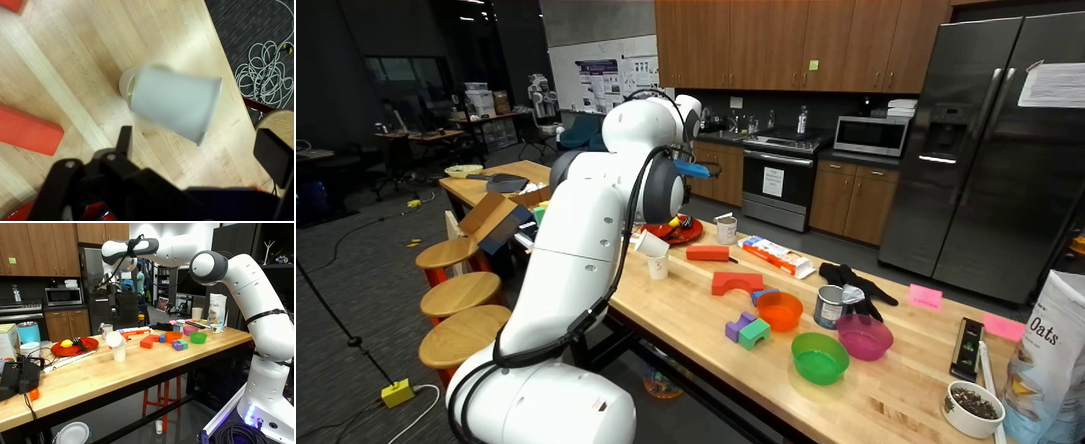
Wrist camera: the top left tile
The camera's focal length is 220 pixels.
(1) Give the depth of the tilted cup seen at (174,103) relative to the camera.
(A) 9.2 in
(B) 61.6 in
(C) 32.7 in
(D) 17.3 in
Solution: (A)
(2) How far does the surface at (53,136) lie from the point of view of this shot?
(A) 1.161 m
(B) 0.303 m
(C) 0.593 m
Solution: (B)
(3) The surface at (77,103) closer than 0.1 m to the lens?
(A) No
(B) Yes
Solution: (A)
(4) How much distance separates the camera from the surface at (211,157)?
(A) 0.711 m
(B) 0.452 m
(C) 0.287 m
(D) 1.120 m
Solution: (B)
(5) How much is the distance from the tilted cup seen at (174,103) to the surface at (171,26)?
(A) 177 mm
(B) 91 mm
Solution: (A)
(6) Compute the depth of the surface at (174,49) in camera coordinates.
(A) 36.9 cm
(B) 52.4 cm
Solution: (A)
